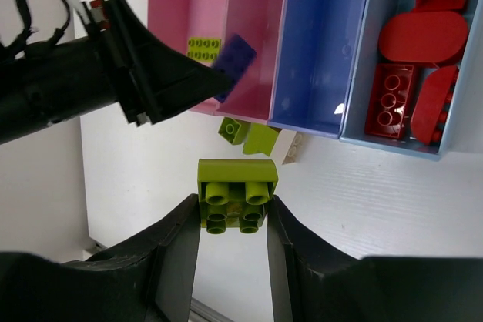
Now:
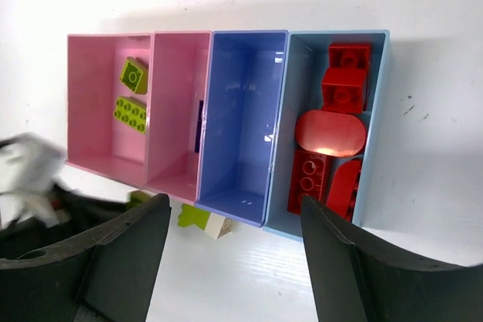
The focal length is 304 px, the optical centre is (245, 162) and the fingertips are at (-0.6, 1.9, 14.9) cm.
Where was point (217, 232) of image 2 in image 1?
[283, 158]
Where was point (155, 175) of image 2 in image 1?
[228, 100]
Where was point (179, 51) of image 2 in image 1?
out of view
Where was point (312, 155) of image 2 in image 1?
[397, 68]
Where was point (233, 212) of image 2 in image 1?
[306, 127]
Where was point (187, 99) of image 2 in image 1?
[259, 30]
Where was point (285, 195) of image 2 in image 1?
[363, 113]
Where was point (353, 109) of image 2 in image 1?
[452, 3]
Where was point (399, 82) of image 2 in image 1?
out of view
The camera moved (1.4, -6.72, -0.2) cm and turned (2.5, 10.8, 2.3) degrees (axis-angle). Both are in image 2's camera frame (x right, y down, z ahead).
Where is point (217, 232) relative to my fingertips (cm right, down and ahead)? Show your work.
Same point in image 1: (283, 158)
Lens distortion: small
With the camera's turn undone = (283, 158) rotated by (-2.5, -10.8, -2.3) degrees = (226, 171)
Parallax in y = 171 - 232 = -61 px
Pixels from centre = 171 - 162 = 9 px
Depth = (focal length * move down - pixels from centre * move ahead) / parallax = (304 * (-6.72) - 9 * (-0.2)) / (-61) = (-2042.88 - (-1.8)) / (-61) = -2041.08 / (-61) = 33.5 cm
Right of the camera = (x - centre x) * depth / focal length = (217 - 245) * 33.5 / 304 = -3.1 cm
Down from the camera = (y - centre y) * depth / focal length = (232 - 162) * 33.5 / 304 = 7.7 cm
From the fingertips = (right, down, depth) - fingertips = (-3.1, 7.7, 33.5) - (-0.6, 1.9, 14.9) = (-2.5, 5.8, 18.6) cm
Between the fingers? no
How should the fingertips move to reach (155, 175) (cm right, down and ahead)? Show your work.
Same point in image 1: (228, 100)
Lens distortion: small
With the camera's turn undone = (228, 100) rotated by (-2.5, -10.8, -2.3) degrees = (167, 114)
Parallax in y = 114 - 175 = -61 px
Pixels from centre = 114 - 162 = -48 px
Depth = (focal length * move down - pixels from centre * move ahead) / parallax = (304 * (-6.72) - (-48) * (-0.2)) / (-61) = (-2042.88 - 9.6) / (-61) = -2052.48 / (-61) = 33.6 cm
Right of the camera = (x - centre x) * depth / focal length = (155 - 245) * 33.6 / 304 = -9.9 cm
Down from the camera = (y - centre y) * depth / focal length = (175 - 162) * 33.6 / 304 = 1.4 cm
From the fingertips = (right, down, depth) - fingertips = (-9.9, 1.4, 33.6) - (-0.6, 1.9, 14.9) = (-9.3, -0.5, 18.7) cm
Between the fingers? no
